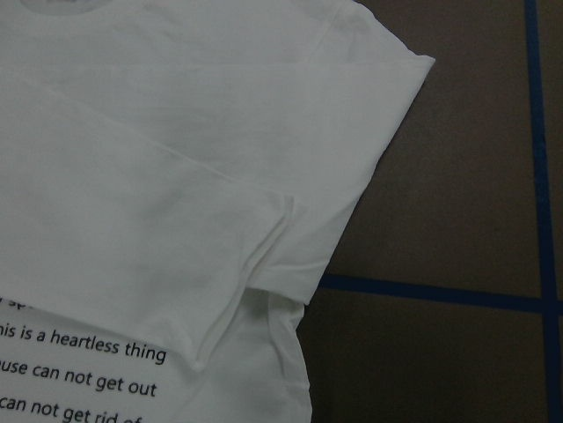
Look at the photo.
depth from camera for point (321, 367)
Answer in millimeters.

265 mm

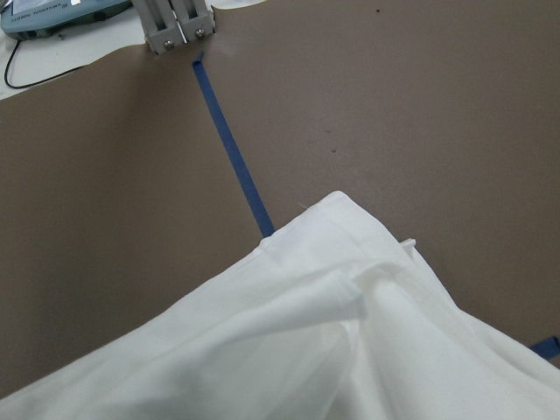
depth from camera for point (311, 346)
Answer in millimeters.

247 mm

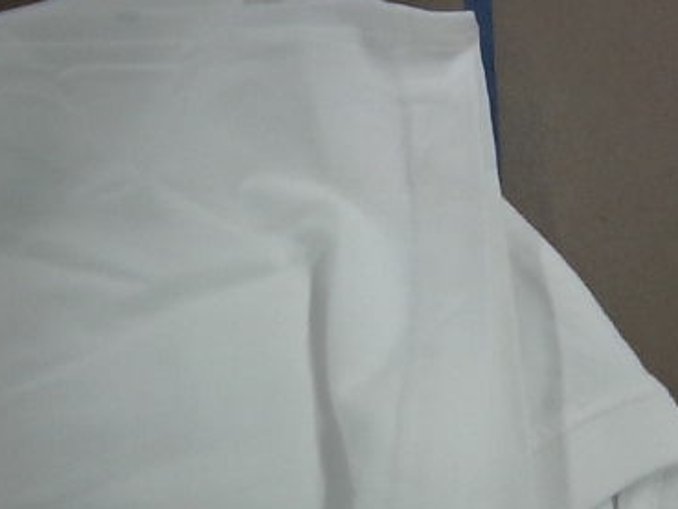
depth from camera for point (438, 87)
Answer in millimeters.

274 mm

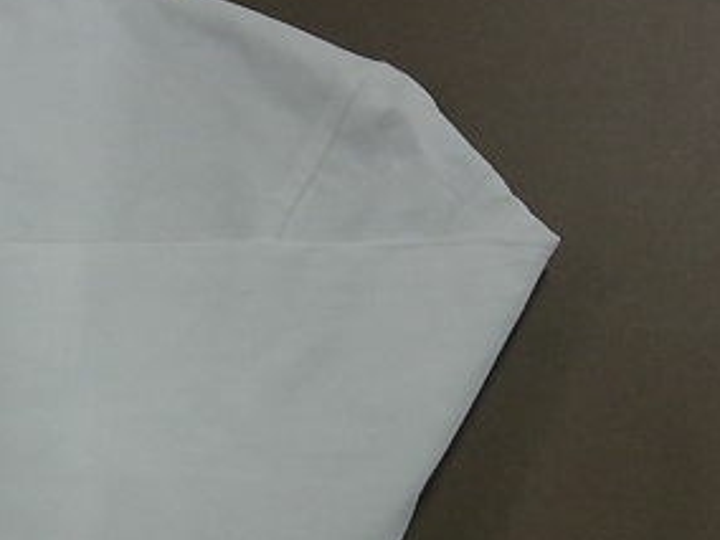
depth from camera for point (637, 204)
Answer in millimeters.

420 mm

